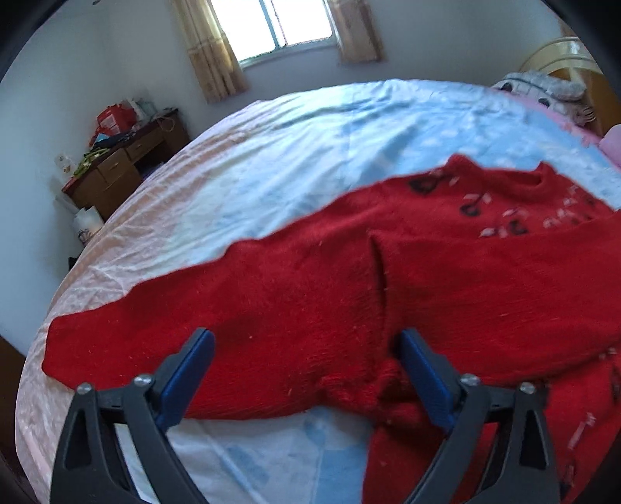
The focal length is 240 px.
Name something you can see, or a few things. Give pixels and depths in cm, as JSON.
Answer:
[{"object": "bed sheet", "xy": [294, 154], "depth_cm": 32.0}]

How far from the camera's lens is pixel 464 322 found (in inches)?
4.04

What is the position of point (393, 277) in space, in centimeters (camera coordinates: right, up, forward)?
(5.1, -0.7, 12.7)

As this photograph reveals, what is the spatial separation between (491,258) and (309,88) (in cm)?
198.4

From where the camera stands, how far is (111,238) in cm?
28.9

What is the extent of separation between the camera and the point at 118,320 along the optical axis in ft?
0.576

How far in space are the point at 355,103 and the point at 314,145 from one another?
314 millimetres

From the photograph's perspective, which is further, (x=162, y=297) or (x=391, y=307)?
(x=162, y=297)

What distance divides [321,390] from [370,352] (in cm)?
3.0

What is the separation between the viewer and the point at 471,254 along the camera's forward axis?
129 millimetres

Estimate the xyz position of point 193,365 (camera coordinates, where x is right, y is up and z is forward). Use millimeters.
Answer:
(-47, -43, 87)

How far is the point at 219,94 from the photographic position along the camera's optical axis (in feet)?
4.907

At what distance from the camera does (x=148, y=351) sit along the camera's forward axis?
145mm

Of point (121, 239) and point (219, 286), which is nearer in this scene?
point (219, 286)

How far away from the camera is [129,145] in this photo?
120.1cm

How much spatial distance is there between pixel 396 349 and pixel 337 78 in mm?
2016

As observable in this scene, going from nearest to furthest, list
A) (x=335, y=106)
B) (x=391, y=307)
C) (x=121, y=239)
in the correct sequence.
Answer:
(x=391, y=307), (x=121, y=239), (x=335, y=106)

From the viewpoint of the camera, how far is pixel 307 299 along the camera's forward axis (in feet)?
0.472
